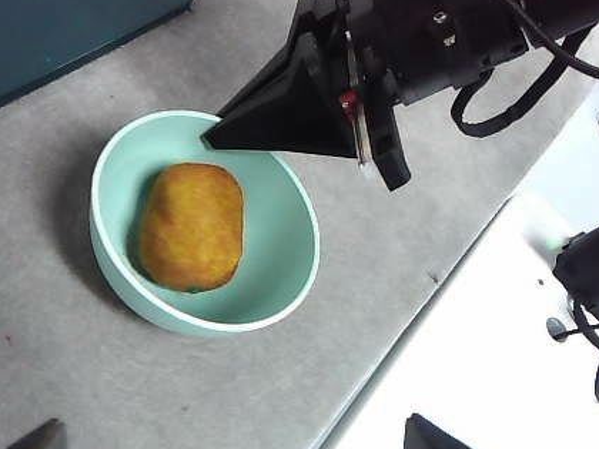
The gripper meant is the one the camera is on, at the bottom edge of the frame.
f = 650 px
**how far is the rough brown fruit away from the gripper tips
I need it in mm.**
202 mm, roughly.

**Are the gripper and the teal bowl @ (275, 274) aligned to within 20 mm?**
No.

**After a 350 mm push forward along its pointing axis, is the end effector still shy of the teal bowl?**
No.

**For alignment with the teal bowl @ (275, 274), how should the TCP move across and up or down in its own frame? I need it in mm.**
You'd move 19 mm to the right and 48 mm down.

